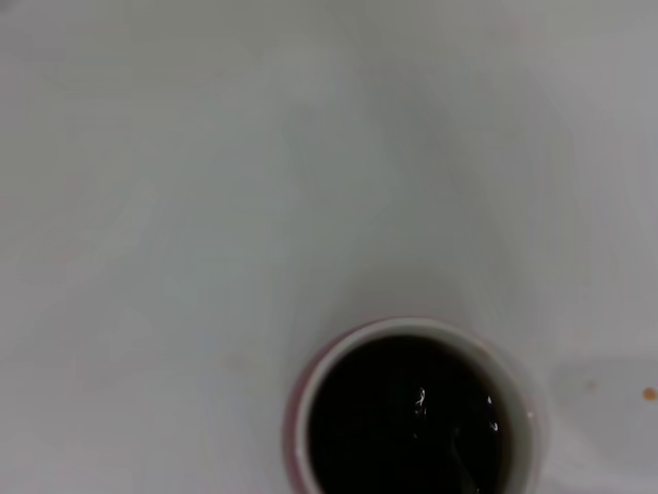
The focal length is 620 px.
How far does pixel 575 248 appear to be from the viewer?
311 millimetres

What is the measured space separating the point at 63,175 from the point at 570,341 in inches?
10.18

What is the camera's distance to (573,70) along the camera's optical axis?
0.34 meters

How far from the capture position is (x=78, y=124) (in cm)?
31.8

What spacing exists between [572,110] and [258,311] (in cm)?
19.6

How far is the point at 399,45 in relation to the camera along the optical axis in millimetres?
340

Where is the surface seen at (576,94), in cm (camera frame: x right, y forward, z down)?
(12.8, 33.6, -8.3)

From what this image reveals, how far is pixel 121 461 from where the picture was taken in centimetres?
27.3

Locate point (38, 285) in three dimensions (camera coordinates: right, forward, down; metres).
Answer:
(-0.139, 0.294, 0.017)

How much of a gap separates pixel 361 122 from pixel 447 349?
0.12 metres

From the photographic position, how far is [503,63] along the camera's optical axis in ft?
1.11

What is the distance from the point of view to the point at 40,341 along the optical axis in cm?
28.6

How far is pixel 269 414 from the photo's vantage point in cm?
28.1

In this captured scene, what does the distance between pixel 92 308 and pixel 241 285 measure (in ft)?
0.23

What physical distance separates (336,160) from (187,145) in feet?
0.25

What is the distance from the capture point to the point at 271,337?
29.1 centimetres

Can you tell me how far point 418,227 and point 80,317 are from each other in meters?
0.17

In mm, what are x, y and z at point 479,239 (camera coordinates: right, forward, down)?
(71, 310, -5)
